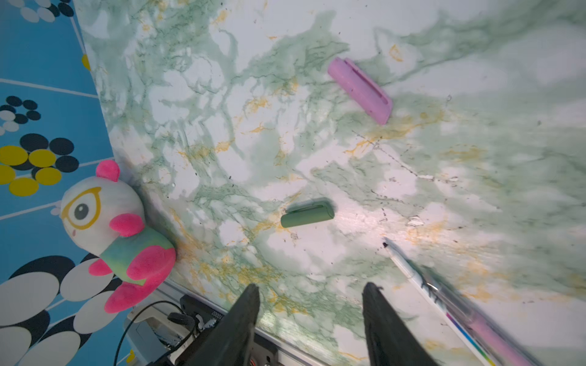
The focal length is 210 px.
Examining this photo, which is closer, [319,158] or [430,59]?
[430,59]

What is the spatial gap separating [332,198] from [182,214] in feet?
0.80

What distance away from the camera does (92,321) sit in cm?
42.5

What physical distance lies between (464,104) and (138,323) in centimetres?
61.1

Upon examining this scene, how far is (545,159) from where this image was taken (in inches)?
4.90

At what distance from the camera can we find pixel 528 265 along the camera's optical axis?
5.56 inches

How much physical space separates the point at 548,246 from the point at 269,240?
0.23 meters

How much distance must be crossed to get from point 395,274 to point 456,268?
0.157ft

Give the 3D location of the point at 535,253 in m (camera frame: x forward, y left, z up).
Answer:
(0.138, -0.153, -0.049)

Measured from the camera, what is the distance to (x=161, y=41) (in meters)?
0.24

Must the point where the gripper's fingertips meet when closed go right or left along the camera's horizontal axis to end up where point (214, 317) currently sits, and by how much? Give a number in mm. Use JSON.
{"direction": "left", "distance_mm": 36}

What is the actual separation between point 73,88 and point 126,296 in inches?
13.46

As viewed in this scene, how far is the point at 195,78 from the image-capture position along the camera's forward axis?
0.748 feet

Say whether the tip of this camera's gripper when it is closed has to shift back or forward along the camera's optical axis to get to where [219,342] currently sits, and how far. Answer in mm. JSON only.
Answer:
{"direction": "back", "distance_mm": 32}

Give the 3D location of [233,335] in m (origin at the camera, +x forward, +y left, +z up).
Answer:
(0.065, 0.024, -0.047)

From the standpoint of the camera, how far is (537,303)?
0.14 meters

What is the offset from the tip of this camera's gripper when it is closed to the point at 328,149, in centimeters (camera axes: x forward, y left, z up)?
(8.8, -1.8, 7.4)

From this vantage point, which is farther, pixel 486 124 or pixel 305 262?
pixel 305 262

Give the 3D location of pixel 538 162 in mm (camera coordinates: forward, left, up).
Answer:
(126, -142, 9)

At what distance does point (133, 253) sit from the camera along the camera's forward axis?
28.5 centimetres

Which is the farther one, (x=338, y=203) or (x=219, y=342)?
(x=338, y=203)

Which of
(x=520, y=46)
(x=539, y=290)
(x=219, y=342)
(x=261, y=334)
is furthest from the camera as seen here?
(x=261, y=334)

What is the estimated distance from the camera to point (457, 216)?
15.2 centimetres

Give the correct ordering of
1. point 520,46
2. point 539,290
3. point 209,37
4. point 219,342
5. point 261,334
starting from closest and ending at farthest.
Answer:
point 219,342
point 520,46
point 539,290
point 209,37
point 261,334

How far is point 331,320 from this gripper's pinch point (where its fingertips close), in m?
0.17

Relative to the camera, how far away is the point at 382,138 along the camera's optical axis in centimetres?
16.1

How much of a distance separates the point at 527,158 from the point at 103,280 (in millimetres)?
683
